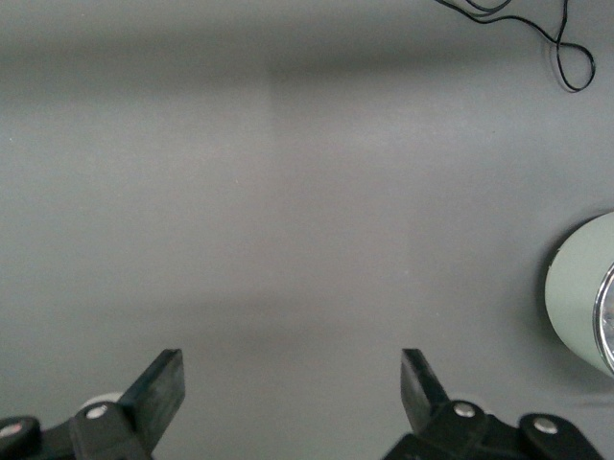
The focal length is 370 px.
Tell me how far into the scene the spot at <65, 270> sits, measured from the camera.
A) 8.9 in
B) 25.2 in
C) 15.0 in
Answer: B
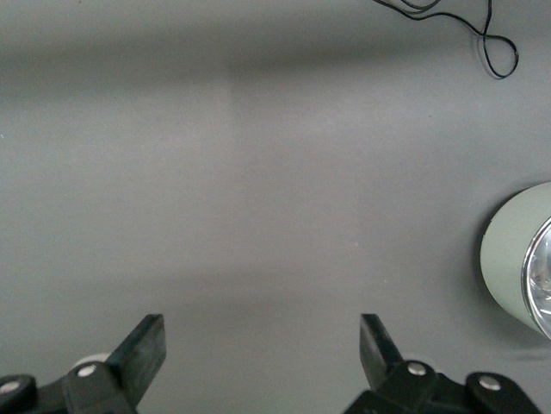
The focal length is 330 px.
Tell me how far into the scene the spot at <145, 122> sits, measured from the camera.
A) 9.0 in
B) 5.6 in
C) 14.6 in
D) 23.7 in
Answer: D
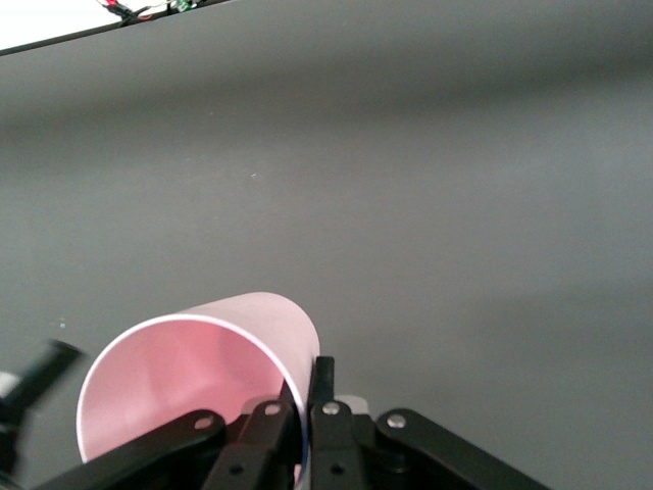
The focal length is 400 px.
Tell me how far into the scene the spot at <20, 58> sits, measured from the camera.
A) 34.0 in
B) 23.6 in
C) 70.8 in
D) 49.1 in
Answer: B
